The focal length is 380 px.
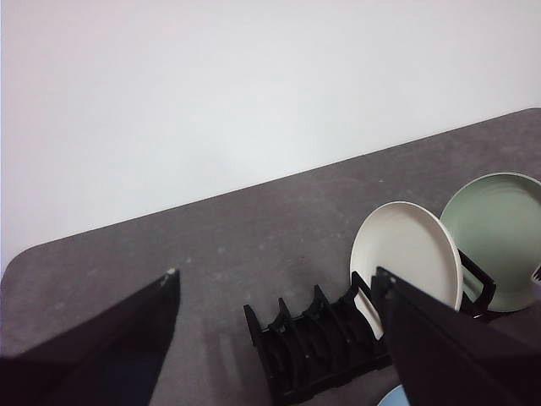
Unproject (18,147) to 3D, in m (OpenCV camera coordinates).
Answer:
(-0.496, -0.107, 0.739)

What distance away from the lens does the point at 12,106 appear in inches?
27.56

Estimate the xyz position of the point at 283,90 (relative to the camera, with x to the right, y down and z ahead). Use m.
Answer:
(0.015, -0.244, 0.825)

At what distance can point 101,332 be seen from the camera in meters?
0.088

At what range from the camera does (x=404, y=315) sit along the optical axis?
0.347ft

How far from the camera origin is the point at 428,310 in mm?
98

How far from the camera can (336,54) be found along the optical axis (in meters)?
0.816

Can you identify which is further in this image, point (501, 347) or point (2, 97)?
point (2, 97)

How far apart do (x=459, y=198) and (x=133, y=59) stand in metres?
0.618

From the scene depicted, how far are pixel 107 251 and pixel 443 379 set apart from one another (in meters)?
0.812

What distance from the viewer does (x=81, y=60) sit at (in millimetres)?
692

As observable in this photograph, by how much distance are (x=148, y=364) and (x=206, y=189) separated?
2.665 feet

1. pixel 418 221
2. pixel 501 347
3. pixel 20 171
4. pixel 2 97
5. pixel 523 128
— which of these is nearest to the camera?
pixel 501 347

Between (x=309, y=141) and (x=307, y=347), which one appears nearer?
(x=307, y=347)

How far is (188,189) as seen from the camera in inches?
35.03

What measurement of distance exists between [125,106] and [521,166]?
0.844 m

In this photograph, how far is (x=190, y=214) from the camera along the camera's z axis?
0.866 m
